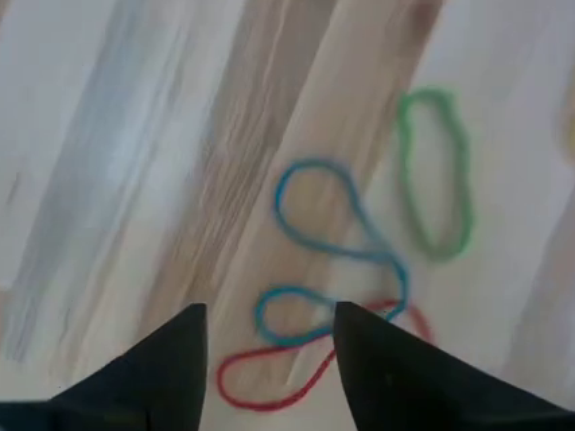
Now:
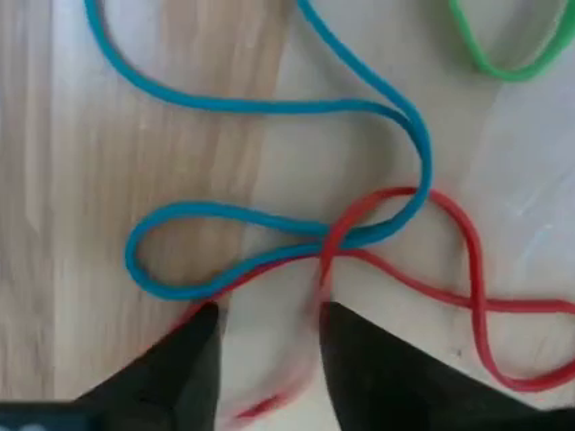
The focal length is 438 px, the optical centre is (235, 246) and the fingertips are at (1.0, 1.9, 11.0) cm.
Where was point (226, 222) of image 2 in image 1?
[307, 302]
